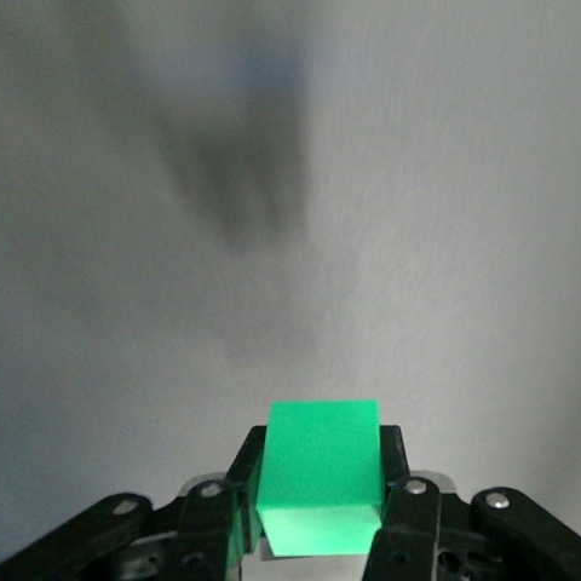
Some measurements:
i wonder if the green cube is wider than 0.7 inches
Answer yes or no.
Yes.

What's the depth to the green cube in inches?
4.8 inches.

